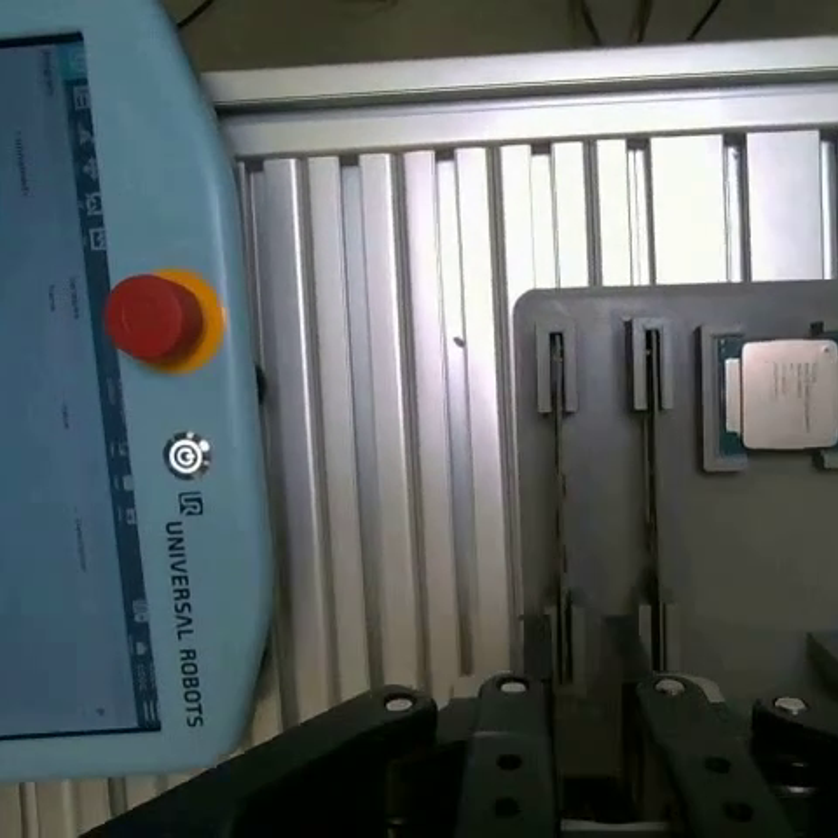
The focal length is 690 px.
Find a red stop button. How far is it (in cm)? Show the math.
Pixel: (152, 315)
Edge pixels: (153, 274), (153, 362)
Apparent size = 362 - 274 = 88 px
Real size: about 2.9 cm
Depth = focal length * real size / apparent size = 690 * 2.9 / 88 = 22.7 cm
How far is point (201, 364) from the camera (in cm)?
25.1
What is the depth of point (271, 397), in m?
0.29
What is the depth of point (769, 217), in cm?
28.4
